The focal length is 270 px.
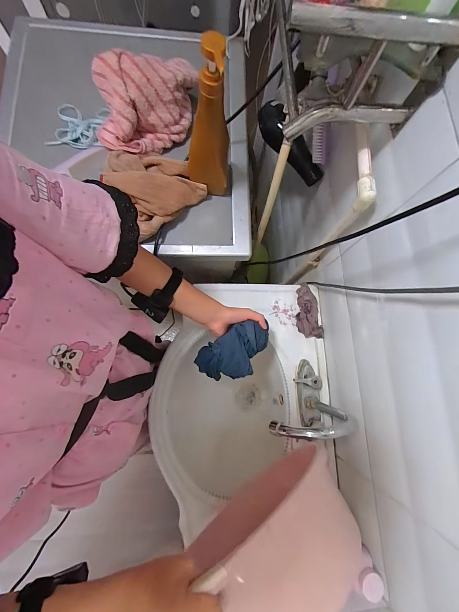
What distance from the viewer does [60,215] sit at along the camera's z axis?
259 mm

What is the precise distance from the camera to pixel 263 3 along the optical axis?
2.133 ft

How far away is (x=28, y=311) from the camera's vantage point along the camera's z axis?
9.32 inches

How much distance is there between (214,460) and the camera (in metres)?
0.670

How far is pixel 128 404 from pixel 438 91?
638mm

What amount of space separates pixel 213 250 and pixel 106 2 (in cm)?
96.7

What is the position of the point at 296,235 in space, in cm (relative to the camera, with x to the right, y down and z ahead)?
(26.4, -27.9, 101.5)

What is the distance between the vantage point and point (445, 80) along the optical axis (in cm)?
30.5

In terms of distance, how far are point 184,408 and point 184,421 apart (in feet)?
0.094

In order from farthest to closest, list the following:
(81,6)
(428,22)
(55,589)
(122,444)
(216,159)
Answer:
(81,6) > (216,159) > (122,444) > (55,589) > (428,22)

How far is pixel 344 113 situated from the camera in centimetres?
36.2

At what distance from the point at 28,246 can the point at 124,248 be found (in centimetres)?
10.2

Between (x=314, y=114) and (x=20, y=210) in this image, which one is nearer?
(x=20, y=210)

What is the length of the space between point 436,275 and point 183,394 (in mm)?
576

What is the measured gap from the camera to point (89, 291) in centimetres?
33.3

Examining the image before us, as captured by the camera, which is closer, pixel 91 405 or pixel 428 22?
pixel 428 22

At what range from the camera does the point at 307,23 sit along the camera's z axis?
0.273 metres

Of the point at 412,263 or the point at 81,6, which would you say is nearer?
the point at 412,263

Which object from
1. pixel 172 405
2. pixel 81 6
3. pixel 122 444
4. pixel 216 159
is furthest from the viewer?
pixel 81 6

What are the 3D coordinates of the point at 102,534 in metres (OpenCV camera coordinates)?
(-0.349, 0.626, 0.772)

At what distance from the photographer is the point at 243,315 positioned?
54.8 cm

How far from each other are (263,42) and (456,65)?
94.5 cm

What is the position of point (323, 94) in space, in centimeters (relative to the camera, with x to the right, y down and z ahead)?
(16.7, -37.4, 44.5)
